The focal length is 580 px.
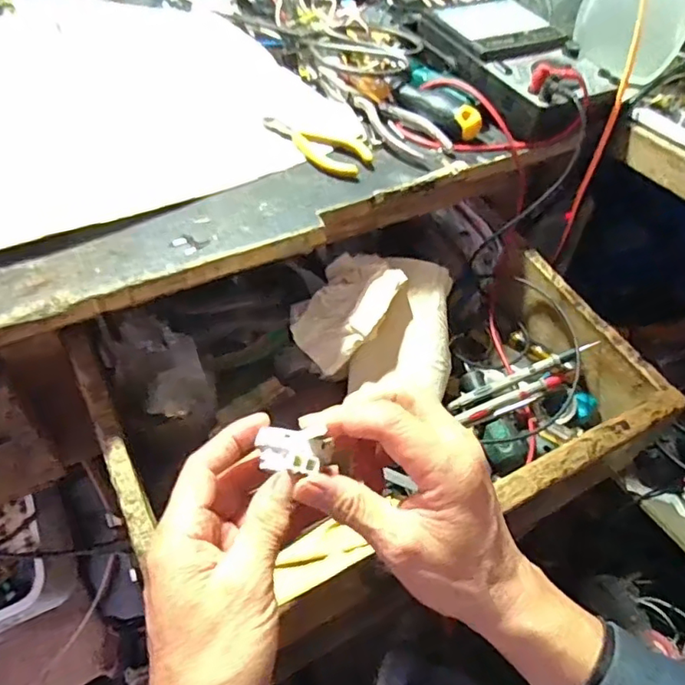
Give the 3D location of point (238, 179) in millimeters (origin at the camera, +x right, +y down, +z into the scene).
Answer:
(-79, -123, 435)

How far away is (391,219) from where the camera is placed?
20.23 inches

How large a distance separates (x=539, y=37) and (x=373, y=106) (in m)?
0.169

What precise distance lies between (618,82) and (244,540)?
0.472m

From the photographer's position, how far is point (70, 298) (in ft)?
1.133

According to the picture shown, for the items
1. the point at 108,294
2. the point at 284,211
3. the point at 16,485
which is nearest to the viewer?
the point at 108,294

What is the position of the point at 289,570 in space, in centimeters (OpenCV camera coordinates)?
(-3.8, 16.5, 42.0)

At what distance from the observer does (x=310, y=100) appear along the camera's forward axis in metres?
0.491

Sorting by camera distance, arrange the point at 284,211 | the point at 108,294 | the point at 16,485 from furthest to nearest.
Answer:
the point at 16,485 → the point at 284,211 → the point at 108,294

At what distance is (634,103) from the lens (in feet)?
1.649

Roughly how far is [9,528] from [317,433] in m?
0.628

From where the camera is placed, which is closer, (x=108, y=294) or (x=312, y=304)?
(x=108, y=294)

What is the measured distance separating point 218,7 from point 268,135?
18.4 centimetres

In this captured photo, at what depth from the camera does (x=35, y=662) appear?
2.518ft

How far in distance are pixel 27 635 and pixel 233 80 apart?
74.5 centimetres

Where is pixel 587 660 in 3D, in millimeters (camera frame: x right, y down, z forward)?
(124, 161, 293)

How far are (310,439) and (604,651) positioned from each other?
189 millimetres

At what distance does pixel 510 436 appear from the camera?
0.470 metres

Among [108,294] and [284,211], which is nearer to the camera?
[108,294]

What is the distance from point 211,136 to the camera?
1.508 ft

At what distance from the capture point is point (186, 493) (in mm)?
291

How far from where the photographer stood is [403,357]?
18.56 inches
